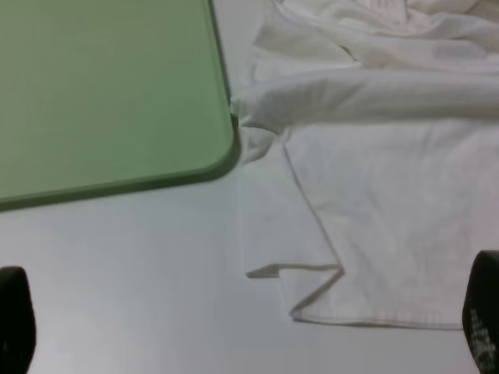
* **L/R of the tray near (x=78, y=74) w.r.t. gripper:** left
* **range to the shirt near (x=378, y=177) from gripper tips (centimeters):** 31.4
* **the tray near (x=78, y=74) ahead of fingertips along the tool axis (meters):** 0.356
